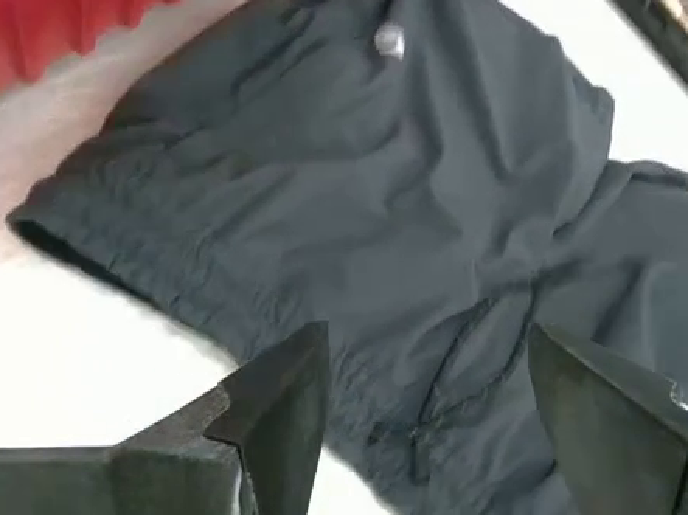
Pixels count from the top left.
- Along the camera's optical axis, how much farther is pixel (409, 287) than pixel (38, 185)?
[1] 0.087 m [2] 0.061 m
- 2
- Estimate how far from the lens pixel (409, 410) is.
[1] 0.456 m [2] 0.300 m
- 2
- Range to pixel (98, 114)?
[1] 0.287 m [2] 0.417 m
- 1
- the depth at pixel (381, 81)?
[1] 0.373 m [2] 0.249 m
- 1
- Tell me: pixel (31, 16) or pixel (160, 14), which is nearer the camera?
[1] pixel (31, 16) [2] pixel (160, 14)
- 1
